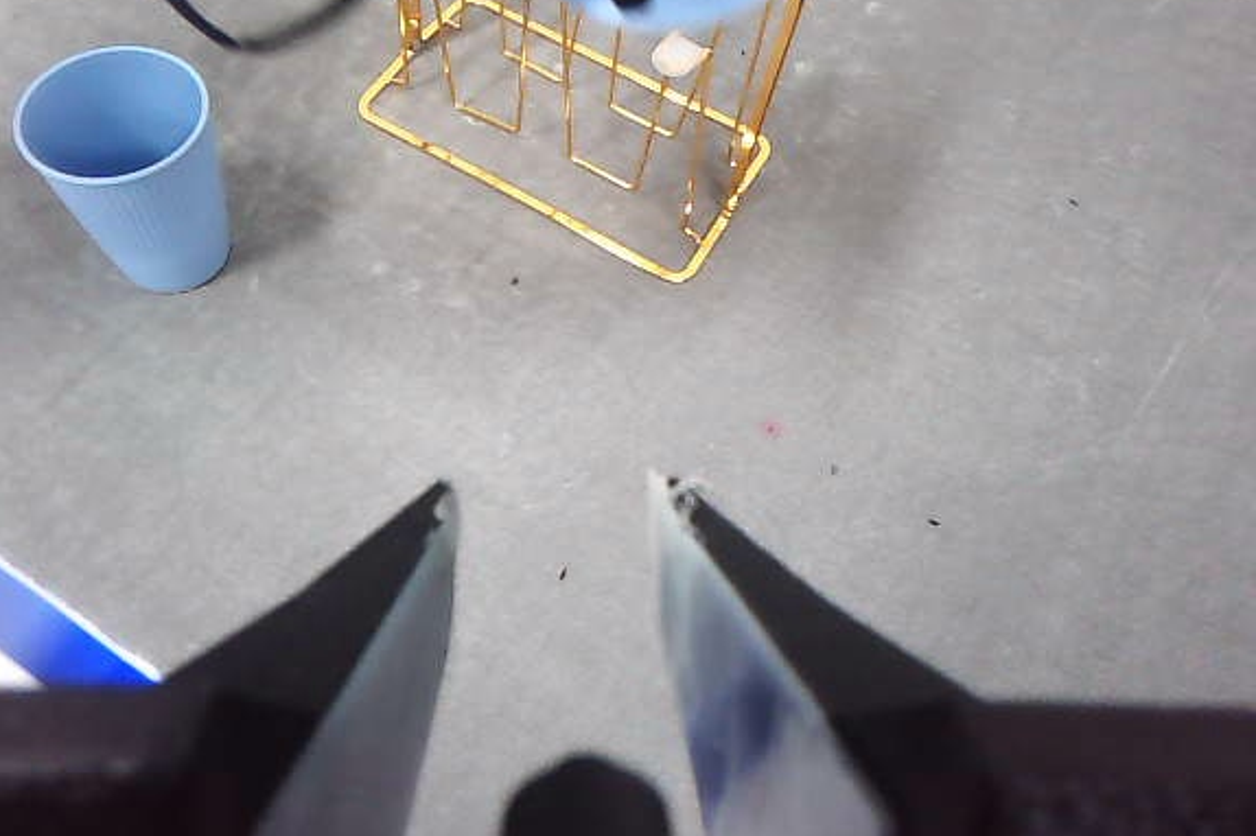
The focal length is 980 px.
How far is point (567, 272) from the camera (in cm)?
54.5
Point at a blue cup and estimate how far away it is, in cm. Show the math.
Position in the image: (114, 130)
Edge pixels: (77, 217), (208, 108)
Size in pixels = √((208 − 77)² + (217 − 108)²) = 170 px
True size ≈ 7.7 cm
Distance from the camera = focal length × true size ÷ size in pixels = 980 × 7.7 ÷ 170 = 44.4 cm
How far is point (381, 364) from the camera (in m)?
0.51
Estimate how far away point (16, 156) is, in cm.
55.2
